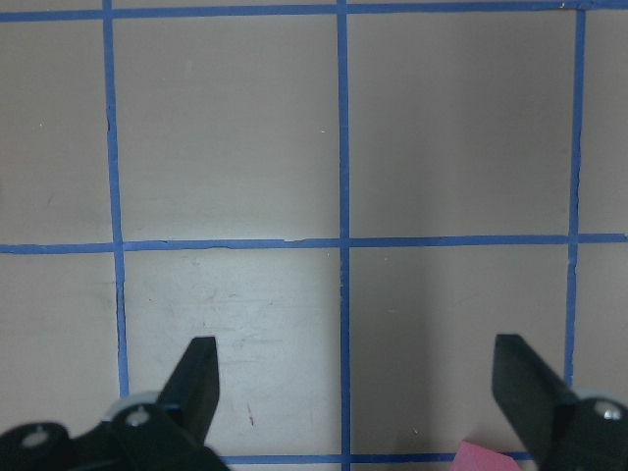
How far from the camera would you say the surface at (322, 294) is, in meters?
0.488 meters.
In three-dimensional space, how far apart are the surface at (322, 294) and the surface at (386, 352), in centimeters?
Roughly 9.3 centimeters in a straight line.
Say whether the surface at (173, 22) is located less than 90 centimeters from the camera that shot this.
yes
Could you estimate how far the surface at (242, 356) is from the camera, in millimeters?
It's 490 millimeters away.
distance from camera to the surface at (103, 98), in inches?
Around 19.1 inches.
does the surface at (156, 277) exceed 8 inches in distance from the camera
yes
